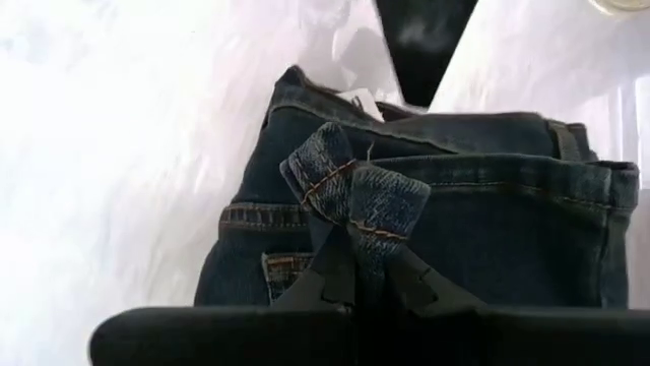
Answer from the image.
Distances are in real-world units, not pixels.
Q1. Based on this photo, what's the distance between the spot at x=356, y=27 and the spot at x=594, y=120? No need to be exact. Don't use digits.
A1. Seven inches

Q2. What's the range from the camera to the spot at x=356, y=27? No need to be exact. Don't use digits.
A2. Nine inches

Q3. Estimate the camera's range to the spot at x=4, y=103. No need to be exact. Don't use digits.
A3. Seven inches

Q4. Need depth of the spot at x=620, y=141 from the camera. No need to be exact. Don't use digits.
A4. Ten inches

